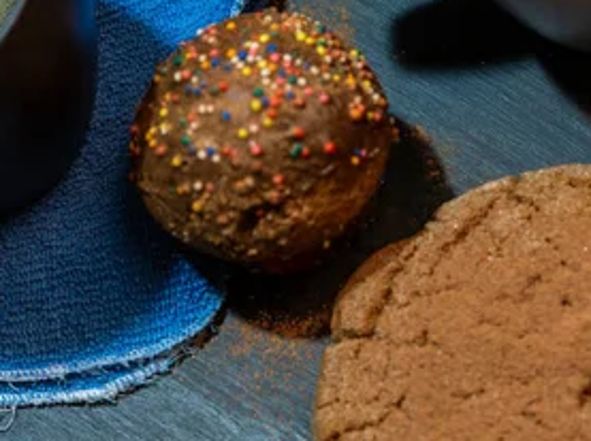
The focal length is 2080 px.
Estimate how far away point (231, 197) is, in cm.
44.6
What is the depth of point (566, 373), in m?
0.451
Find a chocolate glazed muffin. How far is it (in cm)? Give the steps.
Location: (261, 141)
Endpoints: (156, 218), (365, 62)
Size in pixels = √((365 - 156)² + (218 - 62)²) = 261 px
Actual size ≈ 5.6 cm
Distance = focal length · actual size / size in pixels = 2080 · 5.6 / 261 = 44.6 cm
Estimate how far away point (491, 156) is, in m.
0.485
